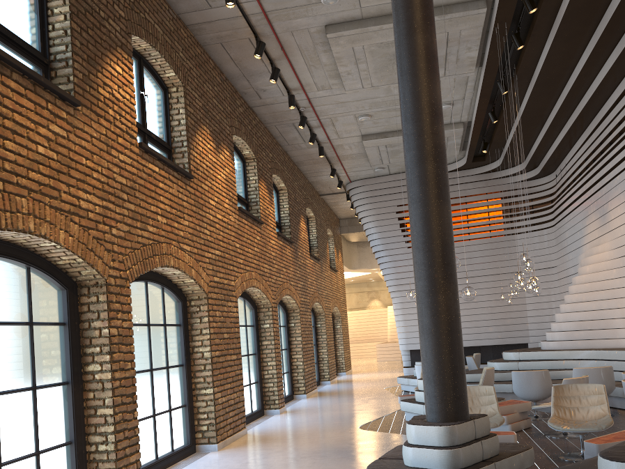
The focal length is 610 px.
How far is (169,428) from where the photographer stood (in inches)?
310

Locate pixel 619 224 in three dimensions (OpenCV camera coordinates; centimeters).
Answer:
(542, -16, 1093)

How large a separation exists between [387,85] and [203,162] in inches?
162

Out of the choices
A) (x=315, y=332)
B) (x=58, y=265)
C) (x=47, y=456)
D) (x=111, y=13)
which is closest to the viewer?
(x=47, y=456)

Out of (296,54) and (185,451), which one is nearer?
(185,451)

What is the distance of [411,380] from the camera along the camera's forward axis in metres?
14.3

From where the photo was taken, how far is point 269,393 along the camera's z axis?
12.2 metres

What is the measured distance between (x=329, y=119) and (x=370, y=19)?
4176mm

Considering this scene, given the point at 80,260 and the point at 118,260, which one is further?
the point at 118,260

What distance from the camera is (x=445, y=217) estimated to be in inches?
213

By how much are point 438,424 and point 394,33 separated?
11.5 feet

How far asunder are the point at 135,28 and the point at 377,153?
30.0 feet

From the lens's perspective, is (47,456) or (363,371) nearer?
(47,456)

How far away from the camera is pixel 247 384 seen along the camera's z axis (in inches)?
450

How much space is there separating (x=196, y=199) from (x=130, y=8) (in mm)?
2554

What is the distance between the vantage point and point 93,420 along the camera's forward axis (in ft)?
19.2

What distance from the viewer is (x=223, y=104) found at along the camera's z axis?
1071 centimetres

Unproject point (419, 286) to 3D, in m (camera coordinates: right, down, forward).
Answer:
(0.94, 0.45, 5.38)

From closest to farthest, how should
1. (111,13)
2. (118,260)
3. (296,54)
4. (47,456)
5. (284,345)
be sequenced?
(47,456)
(118,260)
(111,13)
(296,54)
(284,345)

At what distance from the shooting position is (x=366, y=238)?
30.6 m

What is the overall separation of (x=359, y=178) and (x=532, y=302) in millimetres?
6153

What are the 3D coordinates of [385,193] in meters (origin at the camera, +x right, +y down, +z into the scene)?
(2.18, -1.21, 18.60)

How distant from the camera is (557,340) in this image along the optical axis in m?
12.0
